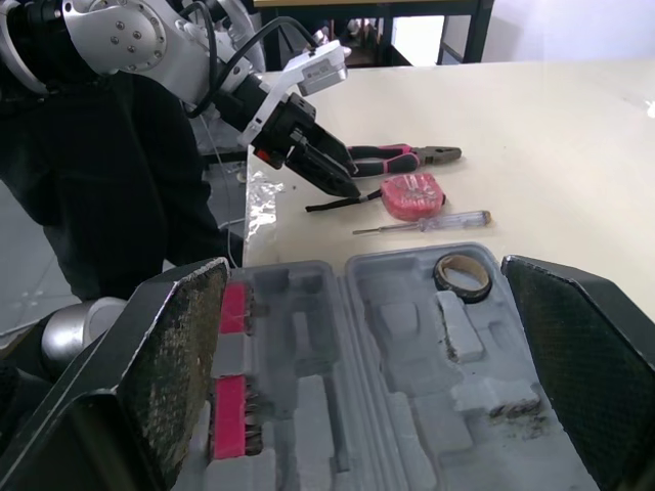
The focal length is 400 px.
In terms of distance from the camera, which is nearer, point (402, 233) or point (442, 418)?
point (442, 418)

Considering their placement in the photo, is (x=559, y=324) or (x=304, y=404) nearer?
(x=559, y=324)

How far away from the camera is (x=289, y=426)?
22.6cm

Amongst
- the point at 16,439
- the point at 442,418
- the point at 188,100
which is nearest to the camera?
the point at 16,439

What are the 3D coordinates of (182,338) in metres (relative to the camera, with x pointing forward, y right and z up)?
(0.072, -0.026, -0.017)

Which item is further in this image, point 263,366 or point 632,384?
point 263,366

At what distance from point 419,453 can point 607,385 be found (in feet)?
0.550

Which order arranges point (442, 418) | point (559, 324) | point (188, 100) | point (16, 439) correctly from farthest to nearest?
point (188, 100) > point (442, 418) > point (559, 324) > point (16, 439)

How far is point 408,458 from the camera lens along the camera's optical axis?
0.685ft

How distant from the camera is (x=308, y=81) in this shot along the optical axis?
32.3cm

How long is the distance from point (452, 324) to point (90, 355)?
25.2 cm

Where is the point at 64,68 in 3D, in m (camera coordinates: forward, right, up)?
(0.300, -0.198, 0.133)

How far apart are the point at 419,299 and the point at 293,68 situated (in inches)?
8.09

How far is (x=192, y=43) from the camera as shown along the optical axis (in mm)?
301

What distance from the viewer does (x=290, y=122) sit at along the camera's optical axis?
1.098 feet

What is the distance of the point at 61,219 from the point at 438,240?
2.206ft

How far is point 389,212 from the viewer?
39.8 cm

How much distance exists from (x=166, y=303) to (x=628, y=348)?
7.4cm

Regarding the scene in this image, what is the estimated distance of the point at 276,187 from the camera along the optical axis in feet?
1.427

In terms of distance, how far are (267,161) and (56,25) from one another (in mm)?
177

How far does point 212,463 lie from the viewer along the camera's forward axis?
206 millimetres

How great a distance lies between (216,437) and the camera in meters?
0.207

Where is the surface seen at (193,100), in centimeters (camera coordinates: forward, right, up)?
(33.0, -11.1, 11.9)
